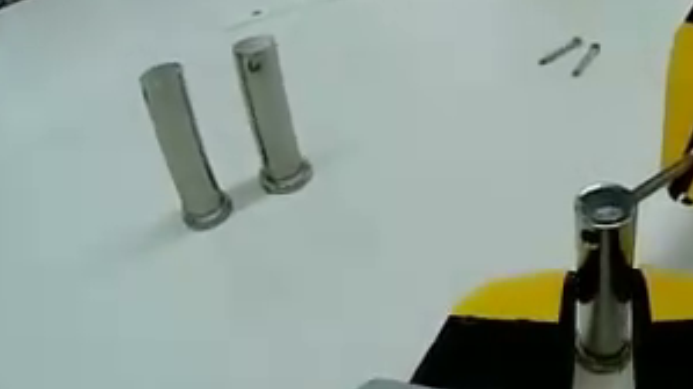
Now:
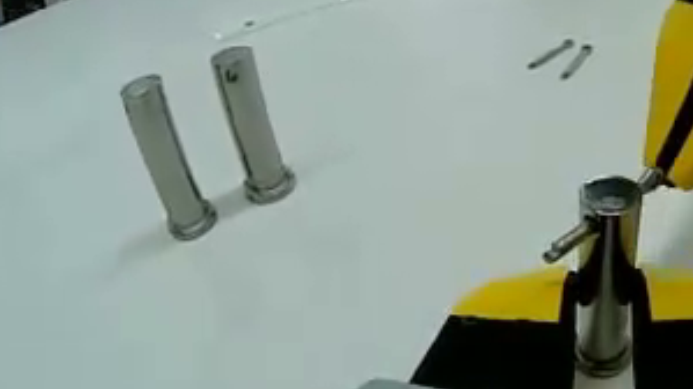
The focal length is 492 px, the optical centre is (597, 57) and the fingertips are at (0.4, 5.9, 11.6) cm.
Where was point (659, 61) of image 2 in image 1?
[671, 83]
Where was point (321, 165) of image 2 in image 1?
[334, 157]
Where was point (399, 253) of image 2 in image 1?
[416, 245]
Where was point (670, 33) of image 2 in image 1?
[681, 56]
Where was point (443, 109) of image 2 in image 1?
[455, 104]
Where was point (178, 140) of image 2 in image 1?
[197, 128]
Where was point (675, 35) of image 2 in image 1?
[686, 58]
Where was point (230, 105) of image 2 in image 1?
[251, 95]
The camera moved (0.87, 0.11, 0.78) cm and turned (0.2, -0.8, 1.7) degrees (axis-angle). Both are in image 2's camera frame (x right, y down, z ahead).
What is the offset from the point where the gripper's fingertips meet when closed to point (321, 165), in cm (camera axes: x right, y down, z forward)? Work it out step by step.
In image 1: (334, 157)
Lens distortion: too large to triangulate
Depth by eye ≈ 20.0 cm
Right of the camera ≈ -12.9 cm
Down from the camera ≈ 5.1 cm
Offset = (right, down, depth) − fingertips = (-12.9, 5.1, 20.0) − (0.4, 5.9, 11.6) = (-13.3, -0.8, 8.4) cm
Is that point where the fingertips would close? no
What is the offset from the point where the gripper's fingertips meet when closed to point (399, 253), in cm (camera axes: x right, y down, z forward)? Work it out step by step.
In image 1: (416, 245)
Lens distortion: too large to triangulate
Depth by eye ≈ 15.8 cm
Right of the camera ≈ -7.2 cm
Down from the camera ≈ 7.1 cm
Offset = (right, down, depth) − fingertips = (-7.2, 7.1, 15.8) − (0.4, 5.9, 11.6) = (-7.6, 1.2, 4.2) cm
Is that point where the fingertips would close? no
